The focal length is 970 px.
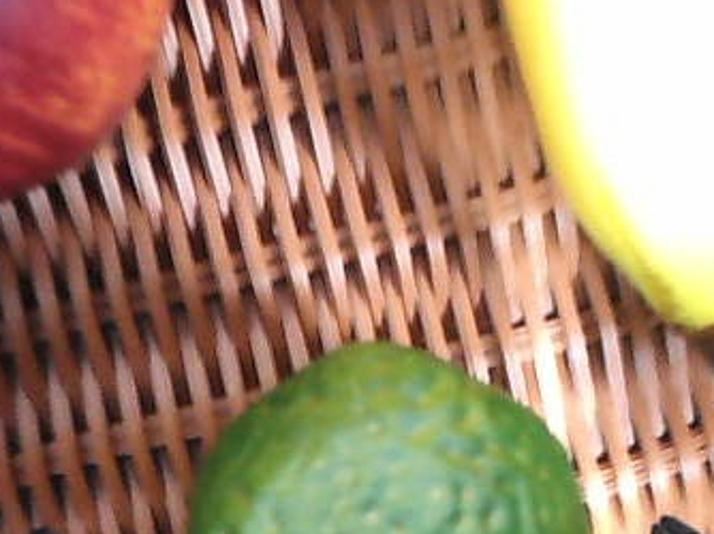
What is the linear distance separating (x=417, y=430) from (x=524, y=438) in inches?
0.58

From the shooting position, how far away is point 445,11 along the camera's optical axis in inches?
6.03

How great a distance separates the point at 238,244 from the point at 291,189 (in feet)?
0.041

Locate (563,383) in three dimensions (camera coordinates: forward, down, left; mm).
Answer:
(159, 19, -34)

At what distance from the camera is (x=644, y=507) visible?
16.2 cm

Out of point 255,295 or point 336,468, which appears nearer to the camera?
point 336,468

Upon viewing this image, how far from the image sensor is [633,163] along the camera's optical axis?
11.9 centimetres

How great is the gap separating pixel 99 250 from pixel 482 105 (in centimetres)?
6.5

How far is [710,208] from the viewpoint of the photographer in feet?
0.393

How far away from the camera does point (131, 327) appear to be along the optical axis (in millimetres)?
156

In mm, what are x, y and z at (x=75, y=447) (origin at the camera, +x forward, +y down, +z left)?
(157, 29, 46)

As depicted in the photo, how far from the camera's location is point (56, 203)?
0.507ft

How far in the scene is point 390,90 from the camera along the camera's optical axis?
6.06 inches

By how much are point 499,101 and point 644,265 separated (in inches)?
1.62

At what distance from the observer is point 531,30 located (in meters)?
0.125

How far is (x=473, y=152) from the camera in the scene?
15.5 cm

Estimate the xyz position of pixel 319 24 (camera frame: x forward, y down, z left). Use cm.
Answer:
(15.3, -3.8, 0.6)

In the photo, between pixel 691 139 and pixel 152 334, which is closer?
pixel 691 139

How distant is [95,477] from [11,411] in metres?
0.017

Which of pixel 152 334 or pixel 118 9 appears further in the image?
pixel 152 334

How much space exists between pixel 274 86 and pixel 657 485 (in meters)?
0.091
